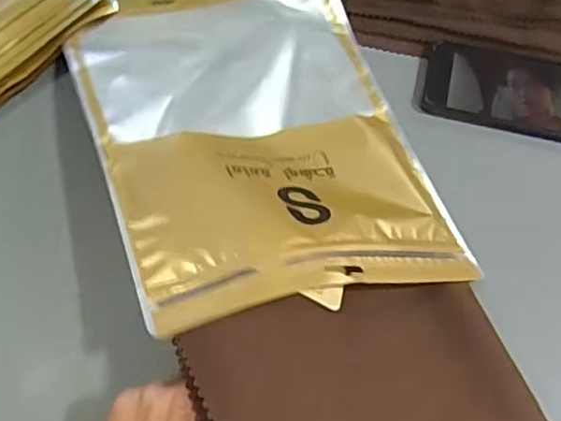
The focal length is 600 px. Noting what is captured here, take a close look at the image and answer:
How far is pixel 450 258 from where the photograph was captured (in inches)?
16.69

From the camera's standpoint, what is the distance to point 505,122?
49.5cm

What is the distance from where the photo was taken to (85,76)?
46.6cm

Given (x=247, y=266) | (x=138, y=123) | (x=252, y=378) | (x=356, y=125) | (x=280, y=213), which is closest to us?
(x=252, y=378)

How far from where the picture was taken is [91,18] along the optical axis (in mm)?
520

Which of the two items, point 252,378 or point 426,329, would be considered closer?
point 252,378

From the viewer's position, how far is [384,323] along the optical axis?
1.203 ft

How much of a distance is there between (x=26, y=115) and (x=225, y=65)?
17.0 cm

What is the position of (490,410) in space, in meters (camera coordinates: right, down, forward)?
(0.125, 0.119, 0.361)

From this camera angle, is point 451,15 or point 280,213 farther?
point 451,15

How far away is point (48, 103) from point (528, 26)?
1.368 feet

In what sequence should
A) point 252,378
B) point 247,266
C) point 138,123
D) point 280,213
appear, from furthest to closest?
point 138,123
point 280,213
point 247,266
point 252,378

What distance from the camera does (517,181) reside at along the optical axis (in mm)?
536

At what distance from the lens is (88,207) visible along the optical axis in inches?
17.65

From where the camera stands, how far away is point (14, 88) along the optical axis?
1.631ft

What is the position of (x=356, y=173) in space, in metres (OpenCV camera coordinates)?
(0.057, -0.028, 0.451)

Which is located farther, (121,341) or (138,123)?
(138,123)

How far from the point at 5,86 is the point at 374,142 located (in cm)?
31.0

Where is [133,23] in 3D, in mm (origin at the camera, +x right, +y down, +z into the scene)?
(-130, -165, 525)

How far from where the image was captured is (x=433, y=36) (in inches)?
20.89

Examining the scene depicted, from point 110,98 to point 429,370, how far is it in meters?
0.298

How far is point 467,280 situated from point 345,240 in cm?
9.6

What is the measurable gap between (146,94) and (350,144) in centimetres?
16.4
